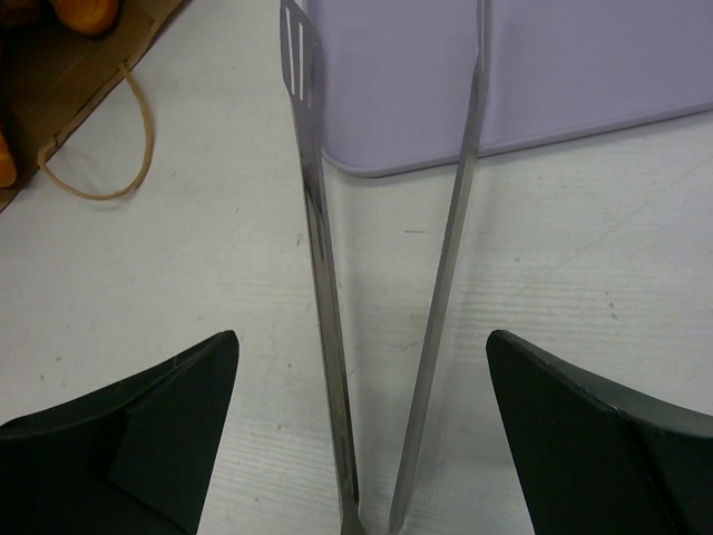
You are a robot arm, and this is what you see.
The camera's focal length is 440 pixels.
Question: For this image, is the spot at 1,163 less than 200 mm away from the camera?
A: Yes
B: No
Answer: B

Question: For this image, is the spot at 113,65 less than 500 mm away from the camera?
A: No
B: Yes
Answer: B

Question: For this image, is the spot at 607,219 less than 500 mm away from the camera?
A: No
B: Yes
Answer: B

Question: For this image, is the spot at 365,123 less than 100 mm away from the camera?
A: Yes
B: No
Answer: B

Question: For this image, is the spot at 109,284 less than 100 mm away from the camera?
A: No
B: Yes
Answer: A

